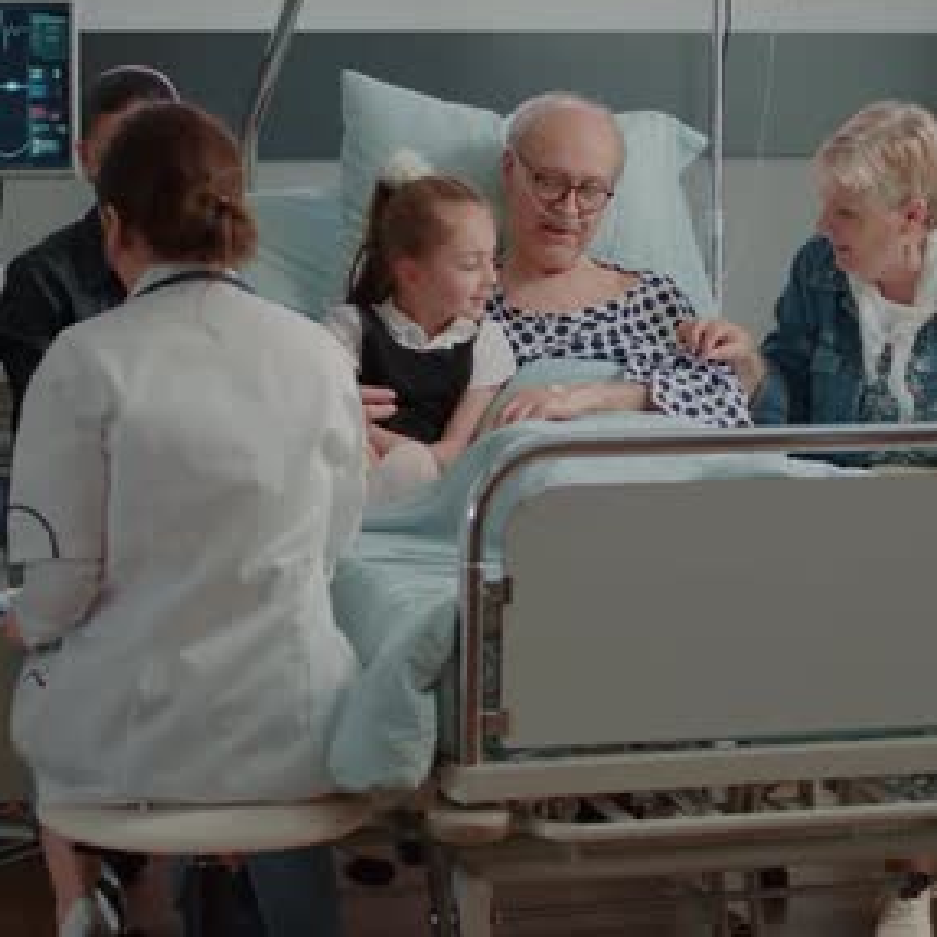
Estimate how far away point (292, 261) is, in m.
4.461
